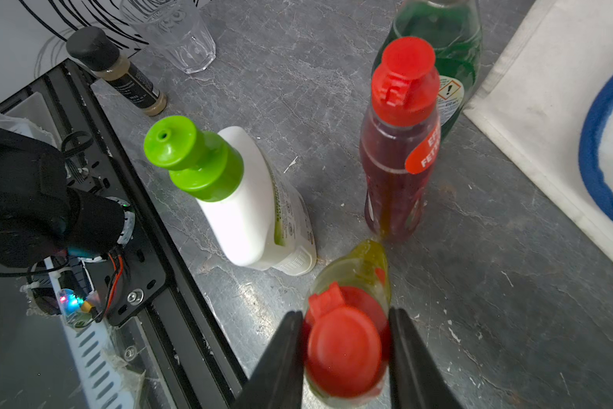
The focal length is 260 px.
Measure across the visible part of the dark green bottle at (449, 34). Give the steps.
Physical span ≈ 6.4 cm
Edges: (399, 11), (481, 49)
Span in the image = sqrt((481 - 399)^2 + (49 - 11)^2) = 90 px
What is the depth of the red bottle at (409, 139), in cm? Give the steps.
Physical span ≈ 4.1 cm
Edges: (361, 134), (439, 143)
Span in the image = sqrt((439 - 361)^2 + (143 - 134)^2) = 79 px
Distance from the camera = focal length * physical span / span in the image = 260 * 4.1 / 79 = 13.5 cm
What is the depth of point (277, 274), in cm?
28.2
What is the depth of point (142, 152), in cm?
35.5
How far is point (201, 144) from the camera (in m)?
0.111
